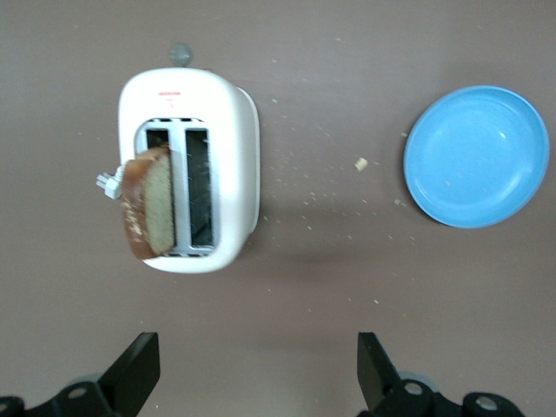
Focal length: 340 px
Prompt: Find the gripper displacement, left-right and up-down in the camera view, that aligns it with the toaster at pixel (236, 174).
Response: 3.7 centimetres left and 8.5 centimetres up in the gripper frame.

Prompt: fingertips to the toaster at pixel (236, 174), forward component along the tool axis only?
Response: Looks like 20.2 centimetres.

